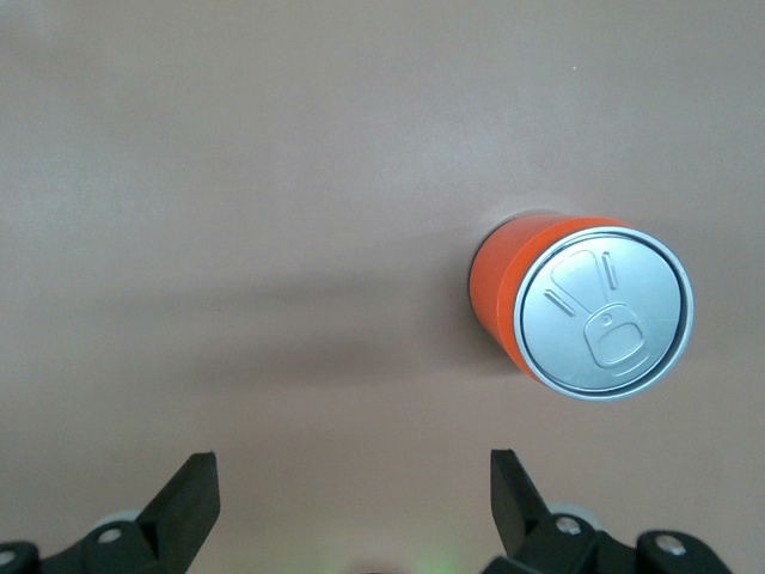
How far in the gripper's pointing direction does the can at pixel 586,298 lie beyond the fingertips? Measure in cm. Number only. 26.0
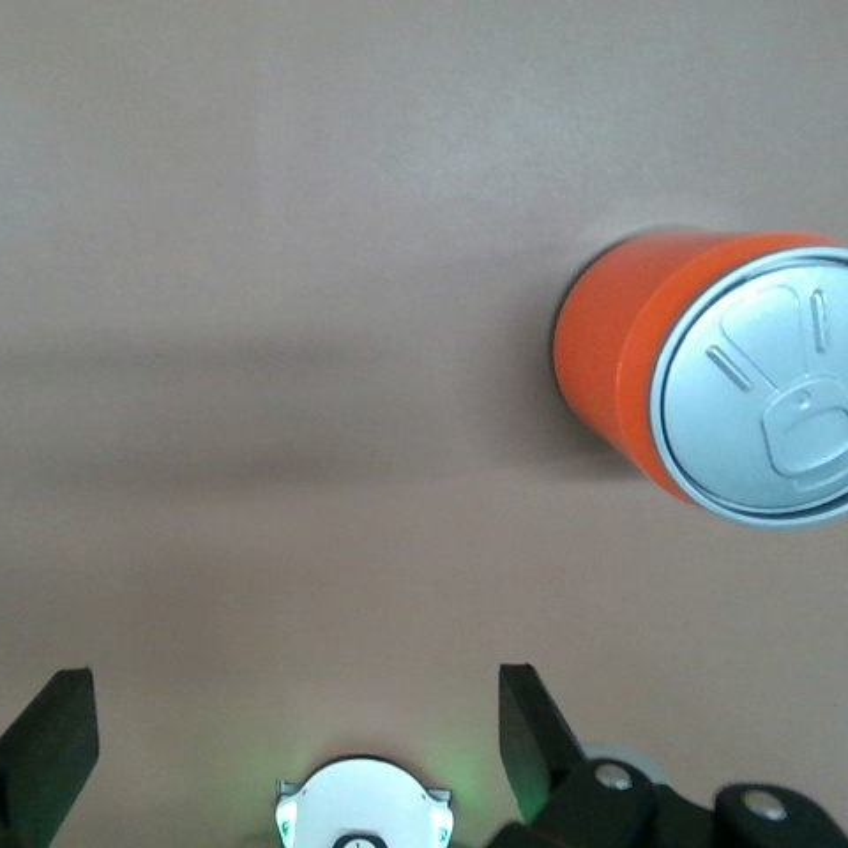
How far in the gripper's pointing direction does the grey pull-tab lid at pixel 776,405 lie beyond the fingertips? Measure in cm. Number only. 23.2
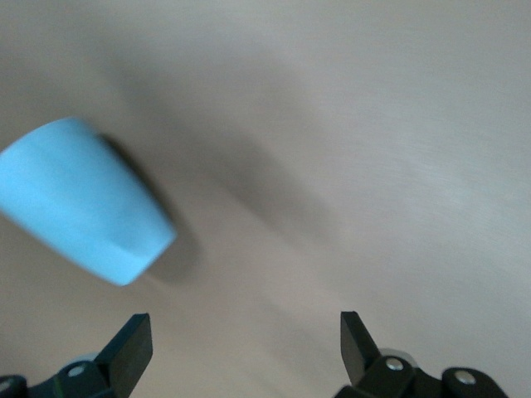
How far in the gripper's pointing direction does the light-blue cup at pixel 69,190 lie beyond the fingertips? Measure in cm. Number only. 3.5
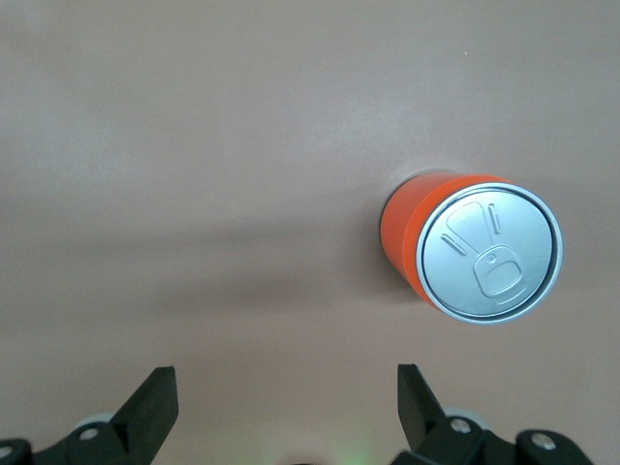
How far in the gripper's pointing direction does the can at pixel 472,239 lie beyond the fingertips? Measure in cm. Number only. 26.0
